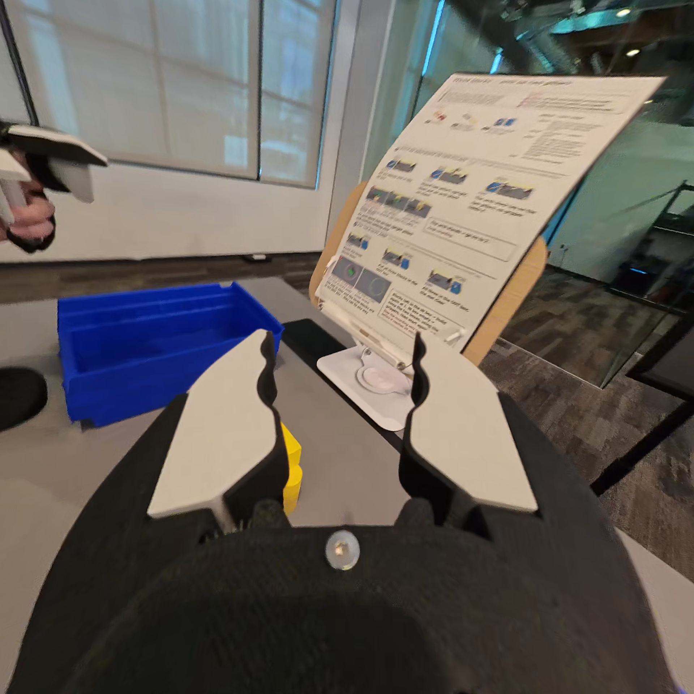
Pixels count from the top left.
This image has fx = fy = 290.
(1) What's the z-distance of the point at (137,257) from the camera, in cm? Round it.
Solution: 255
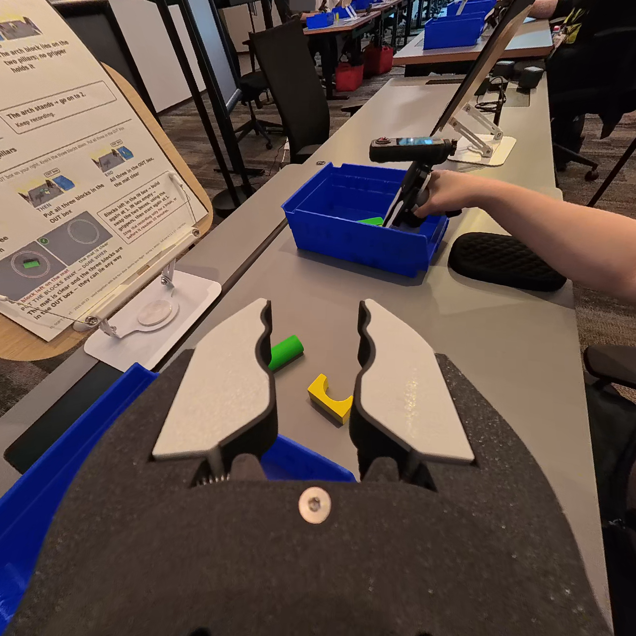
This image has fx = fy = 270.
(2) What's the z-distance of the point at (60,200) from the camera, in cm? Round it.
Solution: 31
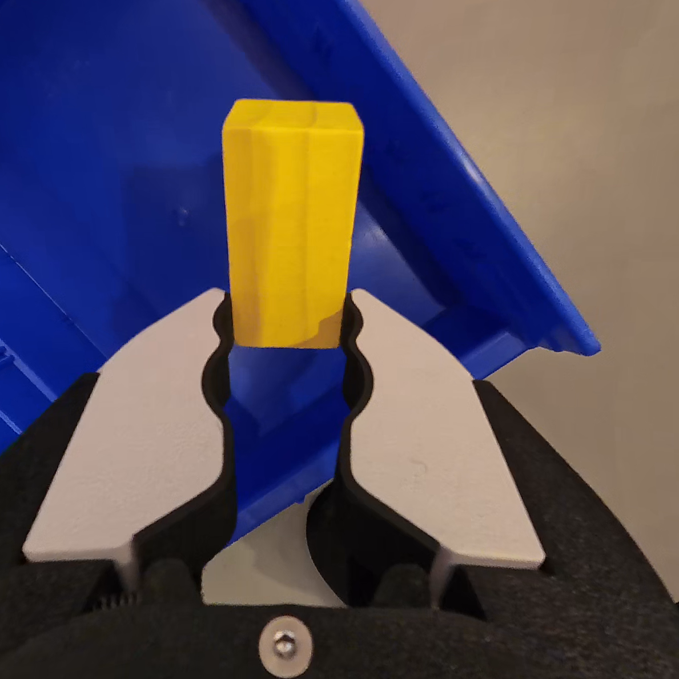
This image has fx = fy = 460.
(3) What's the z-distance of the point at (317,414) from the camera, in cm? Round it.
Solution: 26
